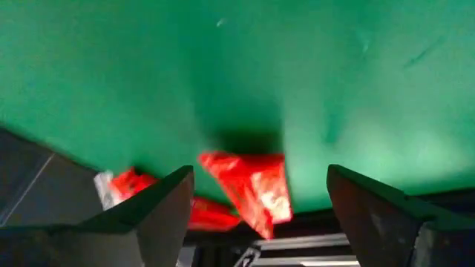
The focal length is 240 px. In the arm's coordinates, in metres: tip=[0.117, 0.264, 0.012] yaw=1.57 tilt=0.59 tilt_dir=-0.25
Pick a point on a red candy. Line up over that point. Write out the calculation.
Red candy: pixel (249, 182)
Going straight down, the gripper lands at: (264, 175)
Offset right in the image ≈ -0.007 m
Offset up in the image ≈ 0.004 m
Image right, in the arm's axes = (cos(yaw), sin(yaw)) = (cos(1.57), sin(1.57)) = (0.001, 1.000)
Image up, in the arm's axes = (-sin(yaw), cos(yaw)) = (-1.000, 0.001)
Move = offset right × image right + offset up × image up = -0.007 × (0.001, 1.000) + 0.004 × (-1.000, 0.001) = (-0.004, -0.007) m
New position = tip + move = (0.117, 0.264) + (-0.004, -0.007) = (0.113, 0.257) m
Distance to move = √((-0.004)² + (-0.007)²) = 0.008 m
Already lined up (within 0.02 m)? 0.008 < 0.02, so yes
